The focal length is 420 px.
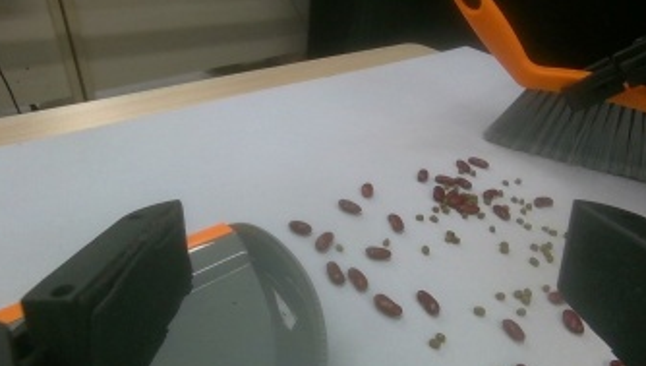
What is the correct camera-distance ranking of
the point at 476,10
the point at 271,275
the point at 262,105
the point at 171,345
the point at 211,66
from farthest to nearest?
the point at 211,66 → the point at 262,105 → the point at 476,10 → the point at 271,275 → the point at 171,345

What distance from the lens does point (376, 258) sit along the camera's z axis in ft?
0.816

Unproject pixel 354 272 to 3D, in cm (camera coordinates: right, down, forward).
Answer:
(1.8, 5.0, 23.3)

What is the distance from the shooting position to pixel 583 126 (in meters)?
0.421

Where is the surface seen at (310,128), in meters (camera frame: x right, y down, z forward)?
(-0.011, -0.049, 0.379)

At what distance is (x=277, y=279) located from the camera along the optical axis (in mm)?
220

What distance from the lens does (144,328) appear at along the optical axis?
0.072 meters

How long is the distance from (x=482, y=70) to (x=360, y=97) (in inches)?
8.74

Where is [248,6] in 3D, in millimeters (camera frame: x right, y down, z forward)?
(-270, -641, 1537)

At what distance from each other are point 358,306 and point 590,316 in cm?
14.6

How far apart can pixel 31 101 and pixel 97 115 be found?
3.466 ft

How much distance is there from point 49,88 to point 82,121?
106.3 cm

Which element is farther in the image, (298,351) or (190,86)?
(190,86)

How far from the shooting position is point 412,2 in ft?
4.057

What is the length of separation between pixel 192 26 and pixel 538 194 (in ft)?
4.570

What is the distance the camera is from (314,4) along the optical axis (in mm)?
1545

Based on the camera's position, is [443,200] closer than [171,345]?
No

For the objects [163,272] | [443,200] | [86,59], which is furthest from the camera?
[86,59]

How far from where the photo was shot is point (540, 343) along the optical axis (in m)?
0.208

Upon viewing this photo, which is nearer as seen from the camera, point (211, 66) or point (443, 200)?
point (443, 200)

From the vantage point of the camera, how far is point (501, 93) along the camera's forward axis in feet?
1.639

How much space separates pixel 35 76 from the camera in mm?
1212

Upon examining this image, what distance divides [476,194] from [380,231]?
9.4 cm
